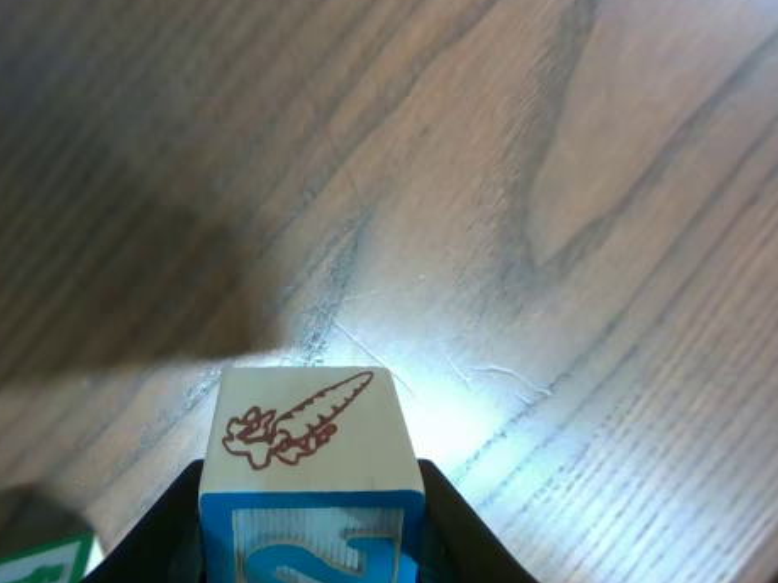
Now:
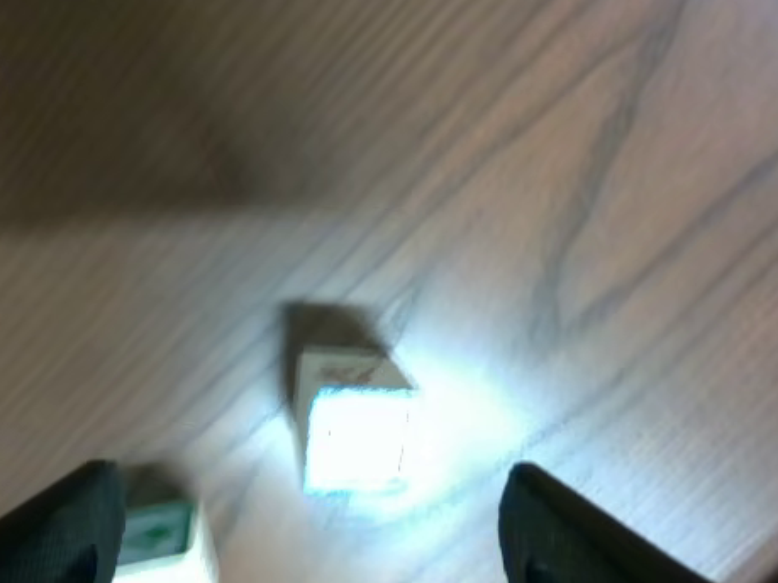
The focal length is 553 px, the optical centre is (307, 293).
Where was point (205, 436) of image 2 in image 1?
[104, 443]
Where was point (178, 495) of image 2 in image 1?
[72, 525]
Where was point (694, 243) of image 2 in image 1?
[677, 161]
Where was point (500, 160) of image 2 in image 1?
[445, 65]
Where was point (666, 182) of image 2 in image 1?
[641, 88]
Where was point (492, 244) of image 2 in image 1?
[444, 172]
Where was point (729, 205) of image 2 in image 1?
[713, 114]
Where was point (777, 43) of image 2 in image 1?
out of view
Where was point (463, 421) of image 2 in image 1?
[430, 397]
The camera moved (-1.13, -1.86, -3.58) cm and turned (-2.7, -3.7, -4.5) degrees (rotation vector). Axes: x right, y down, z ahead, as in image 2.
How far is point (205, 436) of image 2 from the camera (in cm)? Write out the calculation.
In image 1: (104, 443)
Lens distortion: small
Corrected for the turn = (104, 443) rotated by (2.7, 3.7, 4.5) degrees = (136, 398)
Disparity in x = 136 - 205 = -69 px
Pixels from centre = 136 - 307 = -171 px
Depth = (focal length × move right - pixels from centre × move ahead) / disparity = (553 × (-1.13) - (-171) × (-3.58)) / (-69) = (-624.89 - 612.18) / (-69) = -1237.07 / (-69) = 17.9 cm
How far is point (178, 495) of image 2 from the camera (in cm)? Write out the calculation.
In image 1: (72, 525)
Lens distortion: small
Corrected for the turn = (72, 525) rotated by (2.7, 3.7, 4.5) degrees = (101, 473)
Disparity in x = 101 - 178 = -77 px
Pixels from centre = 101 - 307 = -206 px
Depth = (focal length × move right - pixels from centre × move ahead) / disparity = (553 × (-1.13) - (-206) × (-3.58)) / (-77) = (-624.89 - 737.48) / (-77) = -1362.37 / (-77) = 17.7 cm
